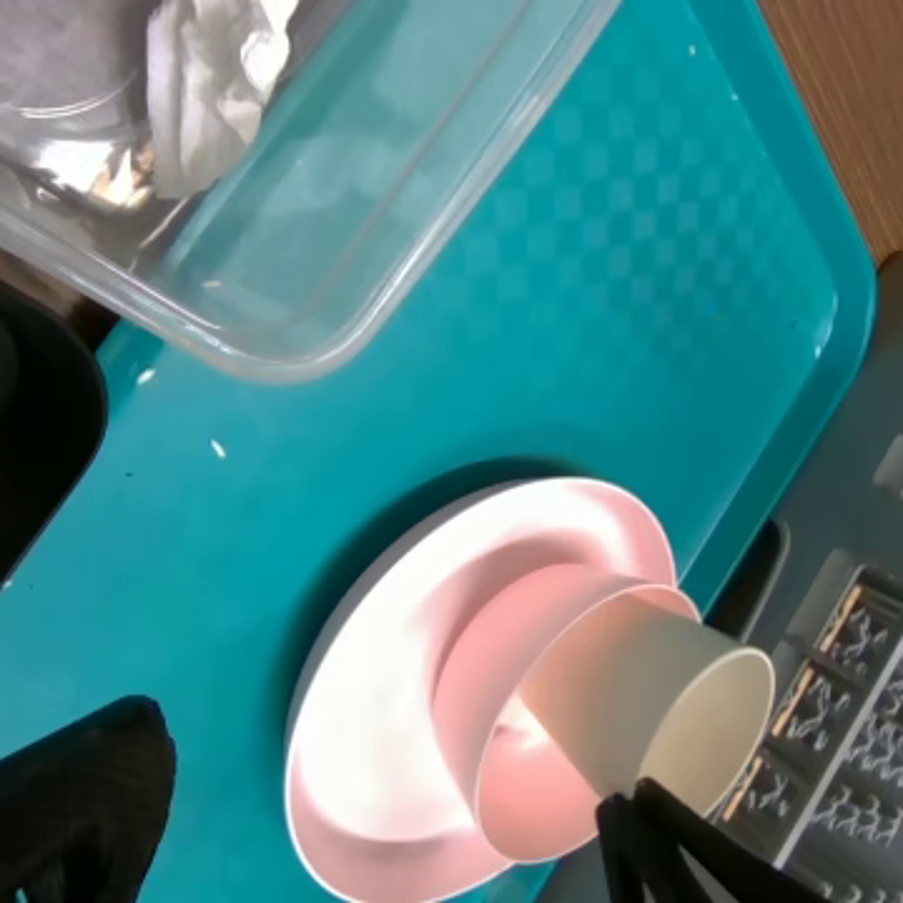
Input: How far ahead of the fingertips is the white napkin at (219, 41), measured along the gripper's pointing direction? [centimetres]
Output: 12 cm.
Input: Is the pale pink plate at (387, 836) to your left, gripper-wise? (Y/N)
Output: Y
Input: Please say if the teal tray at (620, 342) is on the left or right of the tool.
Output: From what I can see, right.
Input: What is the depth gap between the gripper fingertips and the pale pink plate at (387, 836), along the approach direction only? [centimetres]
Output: About 15 cm, forward only.
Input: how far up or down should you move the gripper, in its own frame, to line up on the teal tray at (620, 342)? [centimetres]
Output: Shift 3 cm down.
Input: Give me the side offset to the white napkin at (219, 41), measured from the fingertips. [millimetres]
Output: That's 70 mm to the left.
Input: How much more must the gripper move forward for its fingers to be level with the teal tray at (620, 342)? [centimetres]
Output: 24 cm more.
